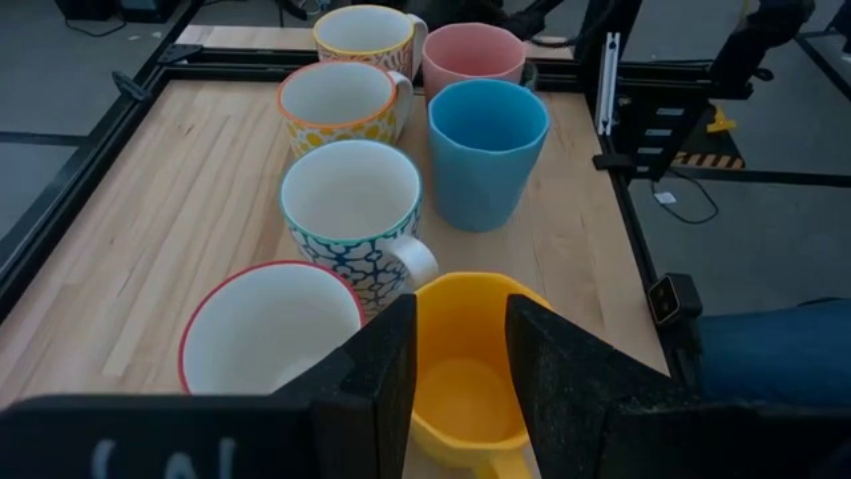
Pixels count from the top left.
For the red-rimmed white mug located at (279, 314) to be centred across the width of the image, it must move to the right.
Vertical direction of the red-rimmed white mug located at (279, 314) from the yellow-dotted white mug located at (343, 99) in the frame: down
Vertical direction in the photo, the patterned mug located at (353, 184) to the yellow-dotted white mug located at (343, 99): up.
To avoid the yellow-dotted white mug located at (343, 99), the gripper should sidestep right.
